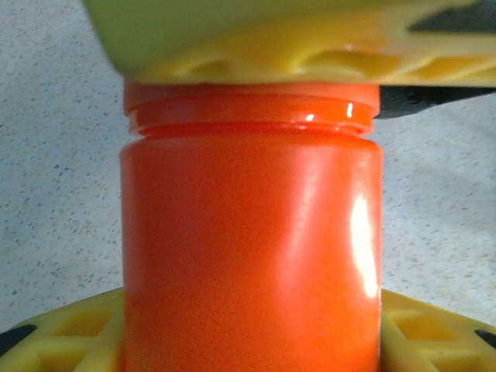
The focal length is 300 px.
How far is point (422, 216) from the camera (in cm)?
32.6
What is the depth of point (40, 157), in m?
0.28
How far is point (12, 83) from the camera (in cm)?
30.6
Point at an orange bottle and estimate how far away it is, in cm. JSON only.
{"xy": [252, 182], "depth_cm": 4.7}
